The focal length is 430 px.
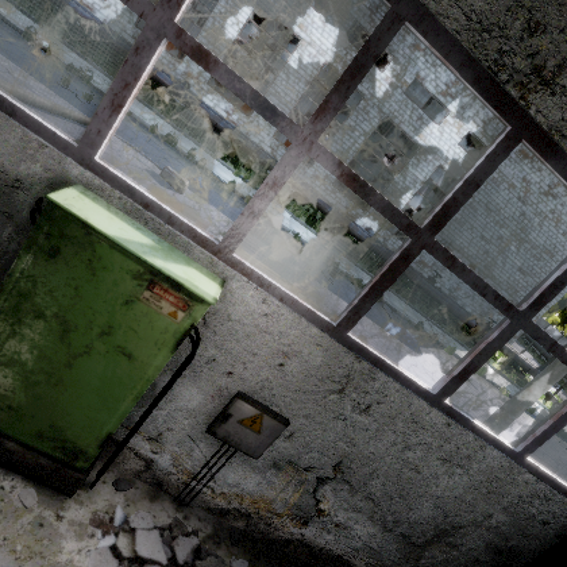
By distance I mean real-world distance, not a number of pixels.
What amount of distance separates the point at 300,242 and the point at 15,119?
48.7 feet

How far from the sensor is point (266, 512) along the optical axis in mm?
4913

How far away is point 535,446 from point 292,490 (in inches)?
108

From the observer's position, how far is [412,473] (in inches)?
183

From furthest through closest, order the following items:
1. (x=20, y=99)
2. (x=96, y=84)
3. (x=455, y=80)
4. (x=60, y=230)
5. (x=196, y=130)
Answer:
(x=455, y=80) > (x=196, y=130) > (x=96, y=84) > (x=20, y=99) > (x=60, y=230)

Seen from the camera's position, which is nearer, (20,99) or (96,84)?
(20,99)

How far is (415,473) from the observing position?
4.64 metres

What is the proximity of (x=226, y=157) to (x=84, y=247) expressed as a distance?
17.9 m

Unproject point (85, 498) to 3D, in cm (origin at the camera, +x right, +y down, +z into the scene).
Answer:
(-187, 207, 430)

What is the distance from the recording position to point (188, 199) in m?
13.4

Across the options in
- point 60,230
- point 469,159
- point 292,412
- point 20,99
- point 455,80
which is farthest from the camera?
point 469,159

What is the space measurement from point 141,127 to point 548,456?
2033cm

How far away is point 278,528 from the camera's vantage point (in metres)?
5.00

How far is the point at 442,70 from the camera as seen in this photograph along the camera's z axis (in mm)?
24065

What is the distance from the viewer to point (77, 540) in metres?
3.96

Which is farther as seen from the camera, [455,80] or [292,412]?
[455,80]

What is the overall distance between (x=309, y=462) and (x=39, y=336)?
2855 millimetres

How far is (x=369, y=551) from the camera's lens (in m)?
5.12

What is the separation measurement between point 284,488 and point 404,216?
3.23 m

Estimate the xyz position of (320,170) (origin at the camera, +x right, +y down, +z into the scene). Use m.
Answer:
(2.38, -6.86, 26.45)

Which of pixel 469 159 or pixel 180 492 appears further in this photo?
pixel 469 159

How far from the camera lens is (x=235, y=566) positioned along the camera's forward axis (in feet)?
15.1

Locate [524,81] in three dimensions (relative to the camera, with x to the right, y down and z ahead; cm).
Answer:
(185, -154, 316)
